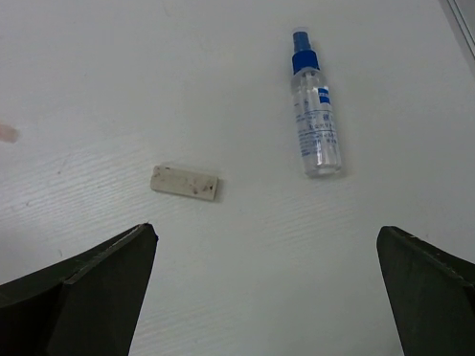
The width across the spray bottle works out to 1.2 in.
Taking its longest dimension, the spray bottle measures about 5.1 in.
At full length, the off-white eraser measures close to 2.2 in.
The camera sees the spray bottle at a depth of 12.1 in.
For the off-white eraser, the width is 0.9 in.
